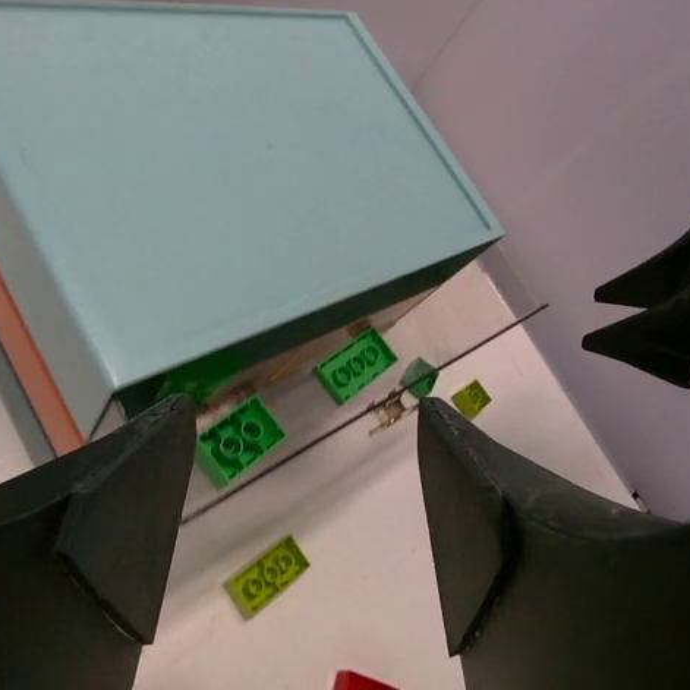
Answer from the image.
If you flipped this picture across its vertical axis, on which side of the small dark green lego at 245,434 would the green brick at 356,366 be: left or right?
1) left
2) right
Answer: 1
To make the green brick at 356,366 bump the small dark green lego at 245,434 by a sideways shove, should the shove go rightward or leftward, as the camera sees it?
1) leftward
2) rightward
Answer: 1
